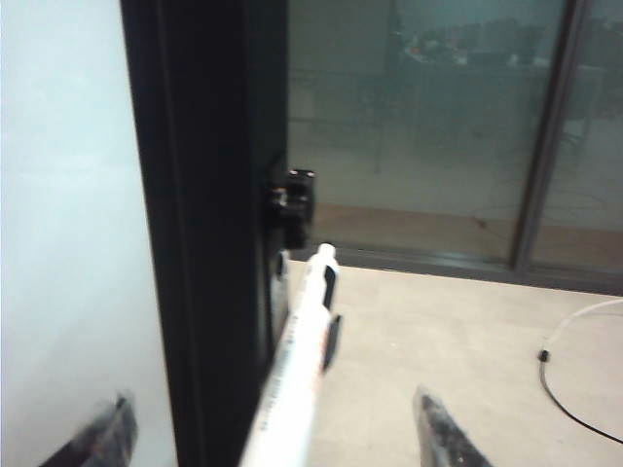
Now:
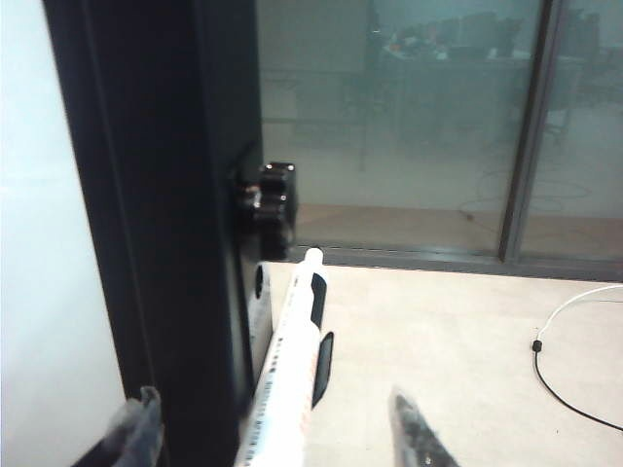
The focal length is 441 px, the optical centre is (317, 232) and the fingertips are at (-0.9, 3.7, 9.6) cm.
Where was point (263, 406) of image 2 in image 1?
[281, 368]
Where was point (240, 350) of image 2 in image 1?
[264, 322]
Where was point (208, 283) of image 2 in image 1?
[242, 264]
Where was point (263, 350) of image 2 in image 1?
[280, 326]
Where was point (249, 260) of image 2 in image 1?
[274, 248]
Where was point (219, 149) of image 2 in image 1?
[256, 157]
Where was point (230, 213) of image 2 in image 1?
[261, 209]
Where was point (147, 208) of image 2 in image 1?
[198, 201]
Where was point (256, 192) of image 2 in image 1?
[282, 193]
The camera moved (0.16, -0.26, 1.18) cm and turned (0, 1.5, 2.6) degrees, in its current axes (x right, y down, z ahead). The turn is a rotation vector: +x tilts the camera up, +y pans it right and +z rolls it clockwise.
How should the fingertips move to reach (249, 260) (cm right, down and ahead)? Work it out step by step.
Same point in image 1: (274, 248)
Lens distortion: small
Corrected for the turn = (274, 248) rotated by (0, -1.5, -2.6) degrees = (263, 250)
Parallax in x = 263 − 249 = 14 px
Pixels from centre = 263 − 317 = -54 px
Depth = (focal length × move right − pixels from centre × move ahead) / parallax = (441 × 0.16 − (-54) × 1.18) / 14 = (70.56 − (-63.72)) / 14 = 134.28 / 14 = 9.6 cm
Right of the camera = (x − centre x) × depth / focal length = (249 − 317) × 9.6 / 441 = -1.5 cm
Down from the camera = (y − centre y) × depth / focal length = (260 − 232) × 9.6 / 441 = 0.6 cm
Offset = (right, down, depth) − fingertips = (-1.5, 0.6, 9.6) − (-0.9, 3.7, 9.6) = (-0.6, -3.1, 0.0) cm
If I closed now, would that point be between the fingertips? no
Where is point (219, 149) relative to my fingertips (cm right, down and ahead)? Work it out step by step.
Same point in image 1: (256, 157)
Lens distortion: small
Corrected for the turn = (256, 157) rotated by (0, -1.5, -2.6) degrees = (241, 160)
Parallax in x = 241 − 219 = 22 px
Pixels from centre = 241 − 317 = -76 px
Depth = (focal length × move right − pixels from centre × move ahead) / parallax = (441 × 0.16 − (-76) × 1.18) / 22 = (70.56 − (-89.68)) / 22 = 160.24 / 22 = 7.3 cm
Right of the camera = (x − centre x) × depth / focal length = (219 − 317) × 7.3 / 441 = -1.6 cm
Down from the camera = (y − centre y) × depth / focal length = (149 − 232) × 7.3 / 441 = -1.4 cm
Offset = (right, down, depth) − fingertips = (-1.6, -1.4, 7.3) − (-0.9, 3.7, 9.6) = (-0.7, -5.1, -2.3) cm
If I closed now, would that point be between the fingertips? no
